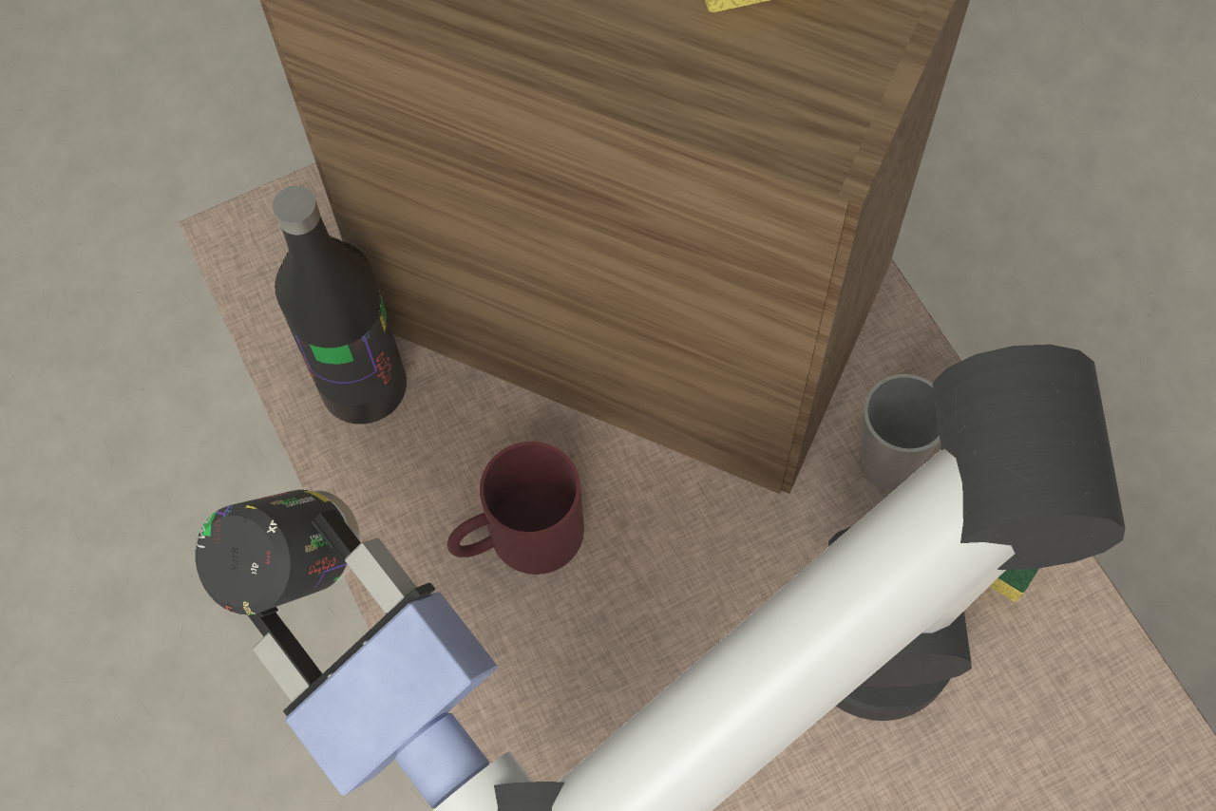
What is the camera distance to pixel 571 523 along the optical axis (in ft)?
4.02

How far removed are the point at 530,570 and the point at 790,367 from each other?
31.0 cm

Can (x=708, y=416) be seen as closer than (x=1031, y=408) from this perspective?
No

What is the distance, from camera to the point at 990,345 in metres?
2.25

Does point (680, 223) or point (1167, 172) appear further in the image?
point (1167, 172)

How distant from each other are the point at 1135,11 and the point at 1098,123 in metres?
0.23

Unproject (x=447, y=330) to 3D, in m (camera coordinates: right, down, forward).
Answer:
(-0.135, -0.064, 1.317)

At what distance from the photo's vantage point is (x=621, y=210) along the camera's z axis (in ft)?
3.31

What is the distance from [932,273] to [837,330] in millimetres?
1252

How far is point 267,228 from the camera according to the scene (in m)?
1.43

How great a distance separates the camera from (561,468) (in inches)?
49.42

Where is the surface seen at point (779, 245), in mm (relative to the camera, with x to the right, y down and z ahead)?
(106, -99, 961)

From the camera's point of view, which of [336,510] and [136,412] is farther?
[136,412]

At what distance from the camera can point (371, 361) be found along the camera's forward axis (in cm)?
125.6

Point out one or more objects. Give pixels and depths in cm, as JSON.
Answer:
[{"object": "mug", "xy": [527, 503], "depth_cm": 131.1}, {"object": "jar", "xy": [270, 551], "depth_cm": 93.9}]

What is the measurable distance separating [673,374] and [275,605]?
381mm

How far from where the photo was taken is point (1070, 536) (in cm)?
86.6

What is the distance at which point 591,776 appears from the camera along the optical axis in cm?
91.6
